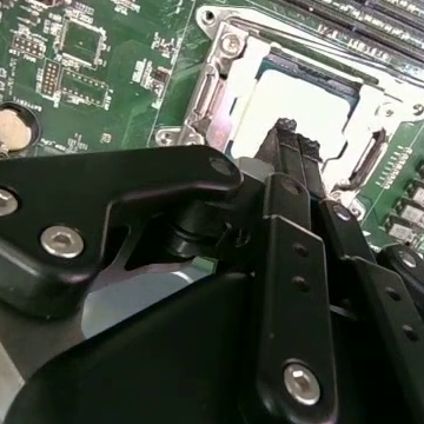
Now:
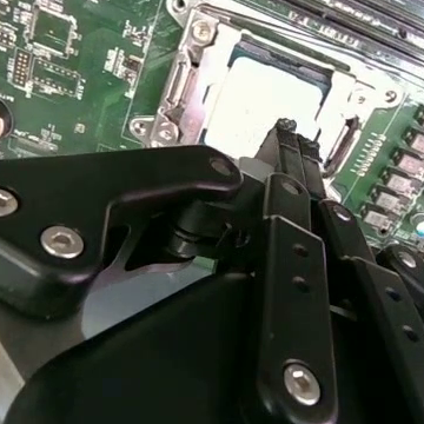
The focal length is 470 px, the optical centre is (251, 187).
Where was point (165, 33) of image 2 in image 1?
[194, 45]
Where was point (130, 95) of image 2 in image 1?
[156, 106]
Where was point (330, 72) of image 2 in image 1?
[358, 85]
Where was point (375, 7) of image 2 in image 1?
[405, 21]
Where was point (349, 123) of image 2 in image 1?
[375, 135]
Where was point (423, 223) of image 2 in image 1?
out of view
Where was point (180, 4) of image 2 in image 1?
[210, 16]
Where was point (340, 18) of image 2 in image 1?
[370, 31]
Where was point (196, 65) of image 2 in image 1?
[224, 77]
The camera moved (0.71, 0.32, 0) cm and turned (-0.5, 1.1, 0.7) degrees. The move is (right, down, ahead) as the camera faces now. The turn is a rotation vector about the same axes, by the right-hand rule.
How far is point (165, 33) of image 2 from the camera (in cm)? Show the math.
In image 1: (194, 45)
Lens distortion: small
With the camera's turn undone = (194, 45) rotated by (0.5, -1.1, -0.7) degrees = (183, 41)
Shift in x = 183 - 165 = 18 px
Pixels from centre = 183 - 251 = -68 px
Depth = (focal length × move right - pixels from centre × move ahead) / shift = (470 × 0.71 - (-68) × 0) / 18 = (333.7 - 0) / 18 = 333.7 / 18 = 18.5 cm
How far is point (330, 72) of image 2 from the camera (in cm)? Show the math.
In image 1: (358, 85)
Lens distortion: small
With the camera's turn undone = (358, 85) rotated by (0.5, -1.1, -0.7) degrees = (347, 80)
Shift in x = 347 - 330 = 17 px
Pixels from centre = 347 - 251 = 96 px
Depth = (focal length × move right - pixels from centre × move ahead) / shift = (470 × 0.71 - 96 × 0) / 17 = (333.7 - 0) / 17 = 333.7 / 17 = 19.6 cm
